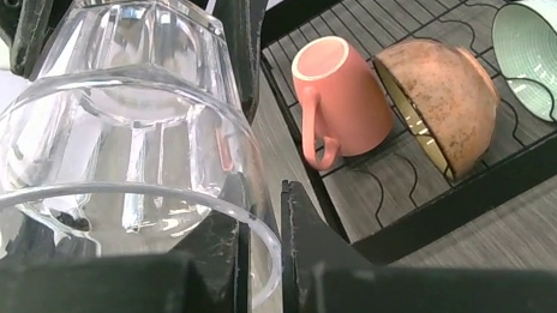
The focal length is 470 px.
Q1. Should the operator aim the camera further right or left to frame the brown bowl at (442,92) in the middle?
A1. right

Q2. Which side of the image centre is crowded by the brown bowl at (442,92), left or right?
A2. right

